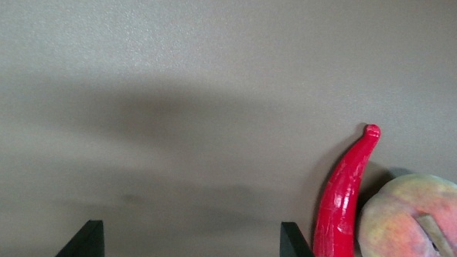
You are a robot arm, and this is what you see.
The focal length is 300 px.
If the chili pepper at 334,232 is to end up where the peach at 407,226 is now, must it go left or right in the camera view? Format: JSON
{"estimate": "right"}
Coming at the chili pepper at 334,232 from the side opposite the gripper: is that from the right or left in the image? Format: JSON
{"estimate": "right"}
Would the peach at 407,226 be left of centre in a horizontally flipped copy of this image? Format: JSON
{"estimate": "yes"}
